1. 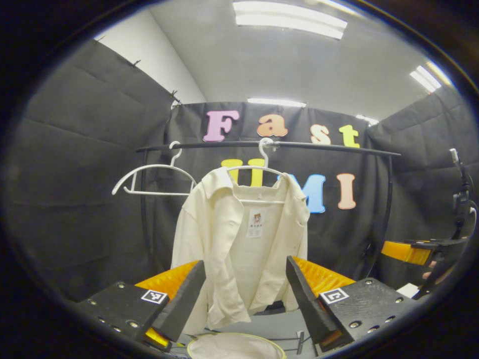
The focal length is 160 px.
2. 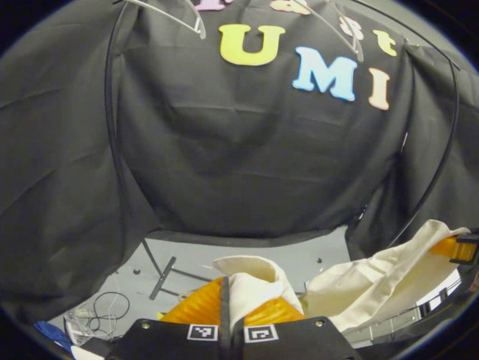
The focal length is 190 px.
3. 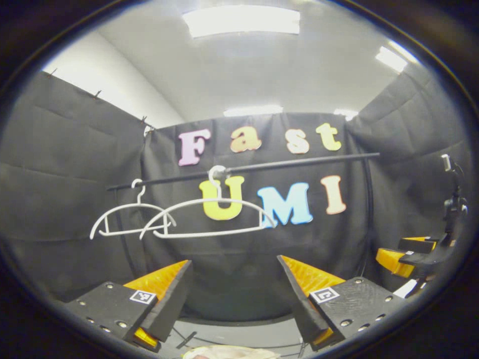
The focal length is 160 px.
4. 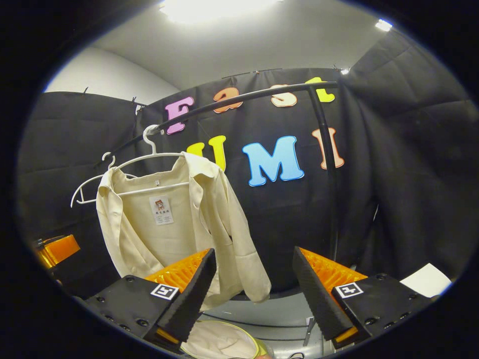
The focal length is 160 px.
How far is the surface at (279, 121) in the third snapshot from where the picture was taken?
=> 119.5 cm
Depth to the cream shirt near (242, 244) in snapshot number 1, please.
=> 42.5 cm
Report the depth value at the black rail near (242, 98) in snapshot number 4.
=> 29.6 cm
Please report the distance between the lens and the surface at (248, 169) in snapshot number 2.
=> 102.7 cm
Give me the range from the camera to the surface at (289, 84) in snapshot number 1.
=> 233.8 cm
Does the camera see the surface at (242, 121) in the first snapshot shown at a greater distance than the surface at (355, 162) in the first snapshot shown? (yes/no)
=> yes
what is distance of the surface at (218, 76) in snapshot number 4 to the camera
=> 234.9 cm
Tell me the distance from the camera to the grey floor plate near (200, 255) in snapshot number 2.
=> 110.8 cm
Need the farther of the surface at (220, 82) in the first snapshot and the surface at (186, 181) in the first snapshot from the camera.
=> the surface at (220, 82) in the first snapshot
